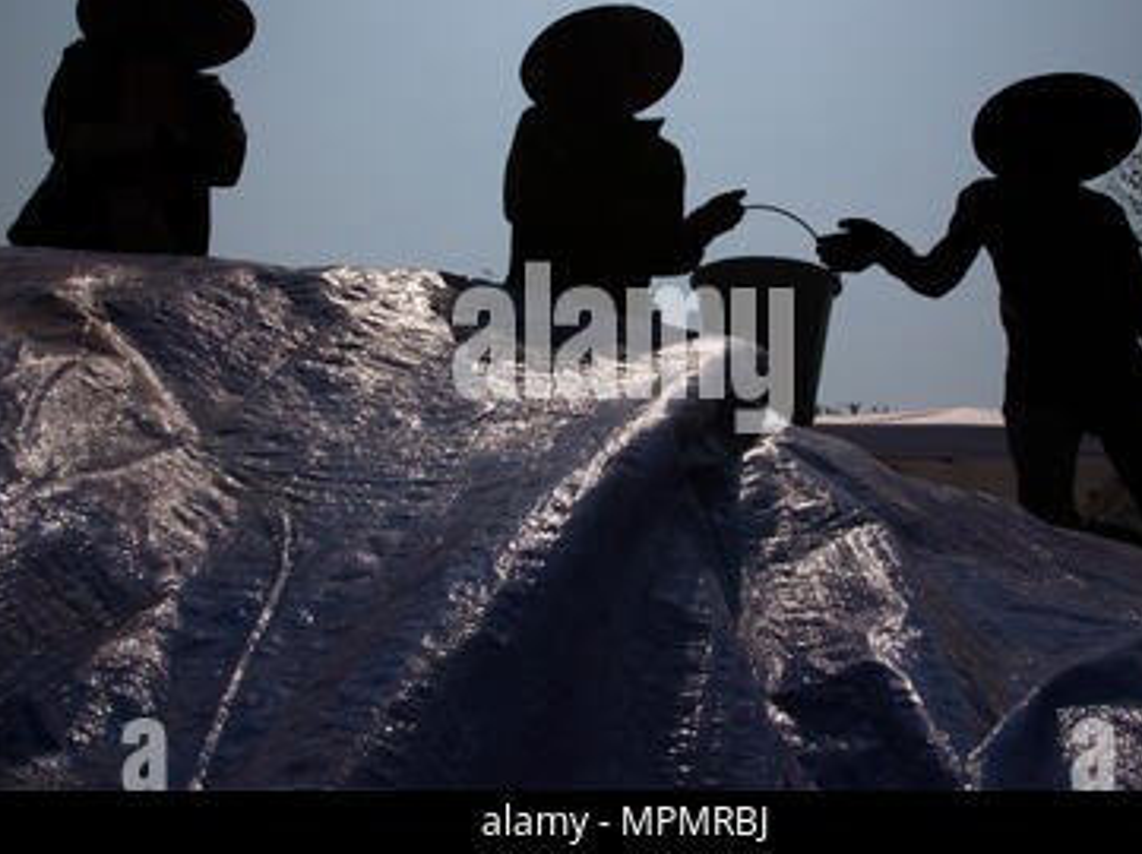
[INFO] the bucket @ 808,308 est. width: 0.9 feet
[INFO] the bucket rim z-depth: 7.8 feet
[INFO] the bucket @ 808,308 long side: 1.7 feet
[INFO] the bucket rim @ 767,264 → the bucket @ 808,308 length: 0.5 feet
